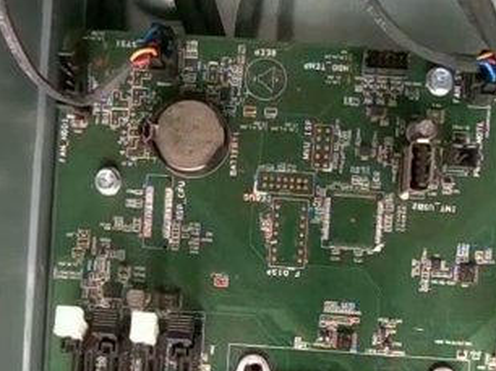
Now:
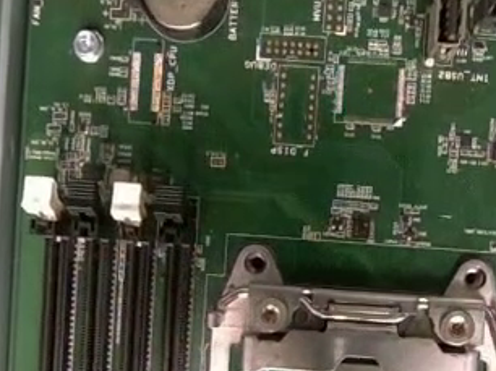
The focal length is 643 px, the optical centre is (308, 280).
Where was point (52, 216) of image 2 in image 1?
[79, 336]
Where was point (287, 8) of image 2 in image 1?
[281, 148]
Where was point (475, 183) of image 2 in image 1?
[444, 301]
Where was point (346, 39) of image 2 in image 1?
[331, 175]
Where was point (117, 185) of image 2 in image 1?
[135, 312]
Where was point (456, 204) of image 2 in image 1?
[427, 319]
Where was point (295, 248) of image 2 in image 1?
[288, 356]
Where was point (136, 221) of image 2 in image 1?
[151, 342]
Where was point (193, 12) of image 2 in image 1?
[199, 156]
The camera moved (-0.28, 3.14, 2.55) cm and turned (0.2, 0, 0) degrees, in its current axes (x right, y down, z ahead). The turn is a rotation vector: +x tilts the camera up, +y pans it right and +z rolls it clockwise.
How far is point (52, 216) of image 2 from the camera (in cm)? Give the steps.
In image 1: (79, 336)
Lens distortion: small
Corrected for the turn = (79, 336) rotated by (-0.2, 0, 0) degrees = (79, 338)
Disparity in y = 338 − 216 = 122 px
Pixels from centre = 338 − 280 = 58 px
Depth = (focal length × move down − pixels from centre × move ahead) ÷ disparity = (643 × 3.14 − 58 × 2.55) ÷ 122 = (2019.02 − 147.9) ÷ 122 = 1871.12 ÷ 122 = 15.3 cm
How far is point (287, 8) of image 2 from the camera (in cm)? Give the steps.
In image 1: (281, 148)
Lens distortion: small
Corrected for the turn = (281, 148) rotated by (-0.2, 0, 0) degrees = (281, 150)
Disparity in y = 150 − 8 = 142 px
Pixels from centre = 150 − 280 = -130 px
Depth = (focal length × move down − pixels from centre × move ahead) ÷ disparity = (643 × 3.14 − (-130) × 2.55) ÷ 142 = (2019.02 − (-331.5)) ÷ 142 = 2350.52 ÷ 142 = 16.6 cm
